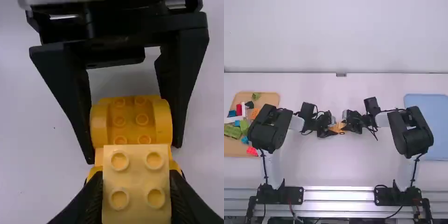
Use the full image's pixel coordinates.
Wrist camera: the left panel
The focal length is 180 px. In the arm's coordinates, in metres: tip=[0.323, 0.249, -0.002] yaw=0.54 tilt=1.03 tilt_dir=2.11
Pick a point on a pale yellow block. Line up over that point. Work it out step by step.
Pale yellow block: pixel (137, 184)
Going straight down, the gripper lands at: (139, 181)
Offset right in the picture ≈ -0.001 m
Offset up in the picture ≈ -0.003 m
Picture right, in the arm's axes = (cos(yaw), sin(yaw)) = (cos(0.54), sin(0.54)) = (0.858, 0.514)
Picture up, in the arm's axes = (-sin(yaw), cos(yaw)) = (-0.514, 0.858)
Move = offset right × picture right + offset up × picture up = -0.001 × (0.858, 0.514) + (-0.003) × (-0.514, 0.858) = (0.001, -0.003) m
New position = tip + move = (0.323, 0.249) + (0.001, -0.003) = (0.324, 0.246) m
Distance to move = √(0.001² + (-0.003)²) = 0.003 m
Lined up before the move (within 0.02 m)? 0.003 < 0.02, so yes
